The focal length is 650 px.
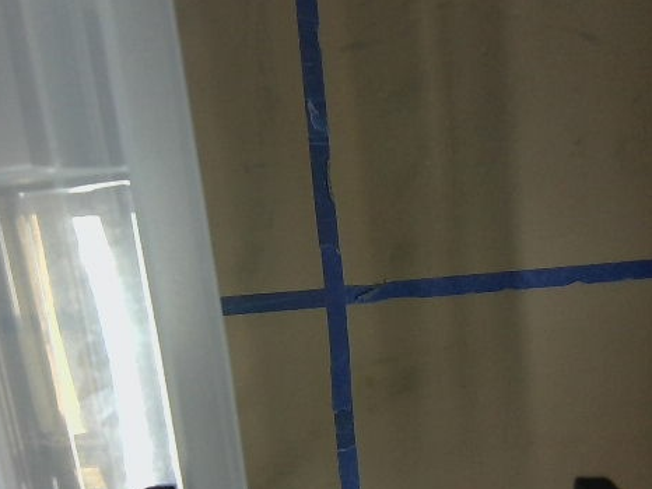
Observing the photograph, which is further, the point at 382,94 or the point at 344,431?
the point at 344,431

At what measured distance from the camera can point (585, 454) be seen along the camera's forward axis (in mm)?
347

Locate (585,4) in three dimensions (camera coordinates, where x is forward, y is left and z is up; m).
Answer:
(0.304, -0.120, 0.111)

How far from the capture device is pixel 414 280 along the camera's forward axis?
329 millimetres

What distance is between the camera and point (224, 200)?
32.1cm

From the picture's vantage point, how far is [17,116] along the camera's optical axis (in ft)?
0.985

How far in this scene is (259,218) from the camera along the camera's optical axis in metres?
0.323

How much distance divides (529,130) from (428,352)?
12.1cm

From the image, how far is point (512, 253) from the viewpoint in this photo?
1.071ft

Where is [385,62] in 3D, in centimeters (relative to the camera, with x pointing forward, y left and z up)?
(30.9, -2.8, 8.6)

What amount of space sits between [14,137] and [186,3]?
0.101 metres

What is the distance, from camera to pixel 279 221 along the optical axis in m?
0.323

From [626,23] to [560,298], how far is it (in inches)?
5.30

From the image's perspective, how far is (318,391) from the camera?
1.115 feet

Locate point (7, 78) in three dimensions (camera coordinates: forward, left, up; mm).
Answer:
(298, 145, 76)

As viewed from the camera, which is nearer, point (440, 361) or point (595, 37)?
point (595, 37)

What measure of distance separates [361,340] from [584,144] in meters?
0.146

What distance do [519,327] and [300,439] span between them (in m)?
0.129

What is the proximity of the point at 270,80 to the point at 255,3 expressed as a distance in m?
0.035

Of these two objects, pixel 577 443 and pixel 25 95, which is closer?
pixel 25 95

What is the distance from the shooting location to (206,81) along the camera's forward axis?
310 mm
